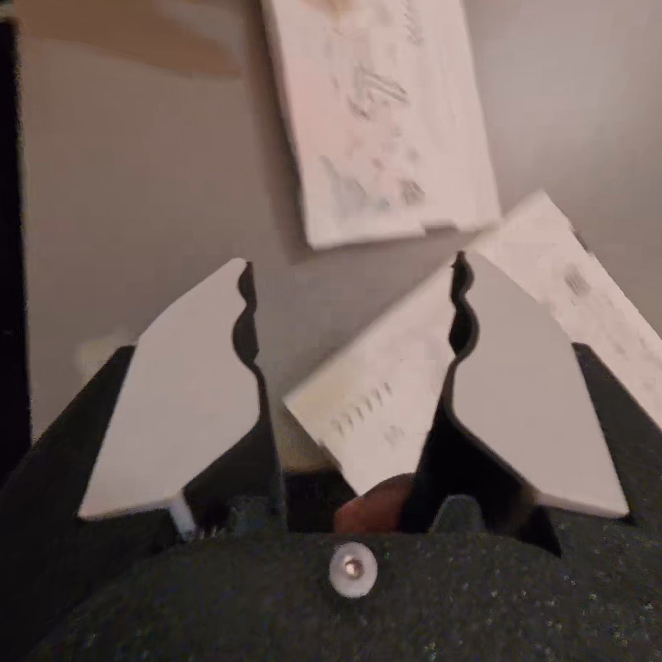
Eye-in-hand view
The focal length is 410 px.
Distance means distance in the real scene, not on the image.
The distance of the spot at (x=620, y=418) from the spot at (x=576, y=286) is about 15.0 centimeters.
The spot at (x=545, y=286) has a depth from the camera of 20.3 centimeters.
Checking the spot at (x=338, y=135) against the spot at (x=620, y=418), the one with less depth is the spot at (x=620, y=418).
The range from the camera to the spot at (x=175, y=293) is 20.4 centimeters.
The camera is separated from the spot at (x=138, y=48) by 19.2 centimeters.
